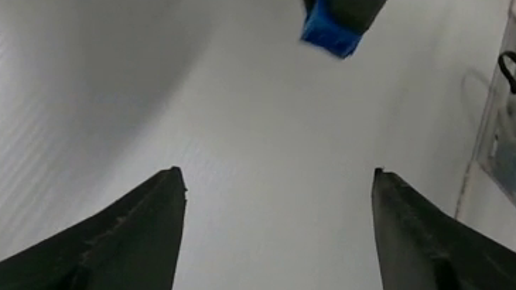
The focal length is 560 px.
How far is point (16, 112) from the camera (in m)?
0.256
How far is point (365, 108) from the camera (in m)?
0.428
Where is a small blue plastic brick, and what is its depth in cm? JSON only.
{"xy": [321, 30], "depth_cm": 16.2}
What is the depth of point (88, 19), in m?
0.286
